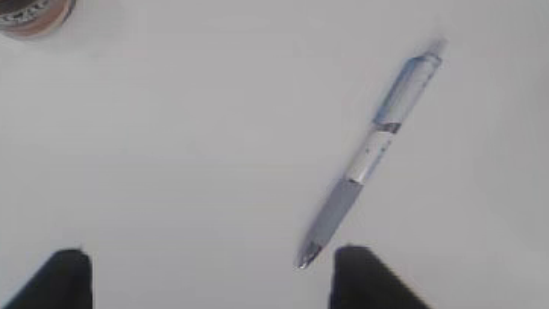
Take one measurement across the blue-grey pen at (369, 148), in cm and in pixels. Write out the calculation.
Physical size ~ 14.7 cm
Endpoints: (298, 266), (435, 43)
Apparent size = sqrt((435 - 298)**2 + (266 - 43)**2) = 262 px
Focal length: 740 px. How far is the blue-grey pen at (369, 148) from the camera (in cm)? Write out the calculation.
Depth = focal length * physical size / apparent size = 740 * 14.7 / 262 = 41.5 cm
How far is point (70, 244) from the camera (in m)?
0.414
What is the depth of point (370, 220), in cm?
41.3
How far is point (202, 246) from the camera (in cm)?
41.3
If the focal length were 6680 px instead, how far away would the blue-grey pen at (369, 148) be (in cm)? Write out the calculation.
Depth = focal length * physical size / apparent size = 6680 * 14.7 / 262 = 374.8 cm
